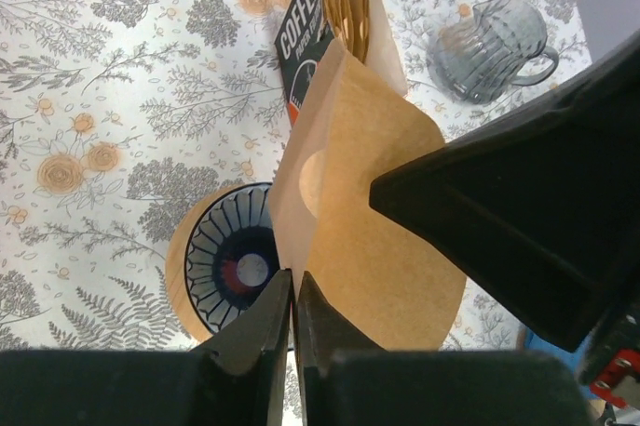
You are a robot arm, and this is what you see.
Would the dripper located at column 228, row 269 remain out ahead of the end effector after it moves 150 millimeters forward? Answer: No.
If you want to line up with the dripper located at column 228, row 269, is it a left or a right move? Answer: left
